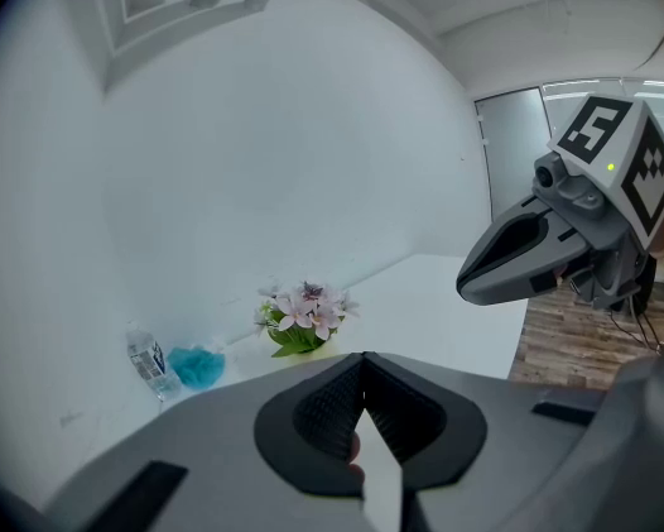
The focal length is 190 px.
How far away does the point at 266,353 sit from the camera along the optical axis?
1.565 ft

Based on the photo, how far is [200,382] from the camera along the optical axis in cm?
37.4

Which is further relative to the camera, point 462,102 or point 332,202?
point 462,102

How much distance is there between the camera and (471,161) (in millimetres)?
1319

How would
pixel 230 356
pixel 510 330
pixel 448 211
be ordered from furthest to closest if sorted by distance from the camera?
pixel 448 211
pixel 230 356
pixel 510 330

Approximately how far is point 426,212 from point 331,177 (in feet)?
2.089

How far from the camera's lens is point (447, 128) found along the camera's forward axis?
41.11 inches

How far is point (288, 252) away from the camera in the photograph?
616 millimetres

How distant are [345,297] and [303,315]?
12.3 cm

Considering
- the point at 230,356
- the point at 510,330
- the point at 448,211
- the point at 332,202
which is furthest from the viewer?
the point at 448,211

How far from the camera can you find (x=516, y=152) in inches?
53.28

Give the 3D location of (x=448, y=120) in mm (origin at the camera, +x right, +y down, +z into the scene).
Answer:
(863, -1109, 1053)

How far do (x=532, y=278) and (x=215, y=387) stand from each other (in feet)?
1.836

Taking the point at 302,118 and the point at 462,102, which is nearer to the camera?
the point at 302,118

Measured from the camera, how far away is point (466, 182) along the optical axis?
1.273 meters

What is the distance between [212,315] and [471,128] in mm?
2395

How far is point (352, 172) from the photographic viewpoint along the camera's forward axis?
0.692m

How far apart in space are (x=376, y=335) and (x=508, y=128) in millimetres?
2706

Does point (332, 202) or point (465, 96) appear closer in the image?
point (332, 202)

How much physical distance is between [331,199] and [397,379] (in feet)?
2.158

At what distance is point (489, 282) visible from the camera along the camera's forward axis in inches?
4.30

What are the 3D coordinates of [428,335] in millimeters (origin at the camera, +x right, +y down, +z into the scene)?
(220, 165, 396)

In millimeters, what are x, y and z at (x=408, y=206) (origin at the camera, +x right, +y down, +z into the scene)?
(386, -303, 892)
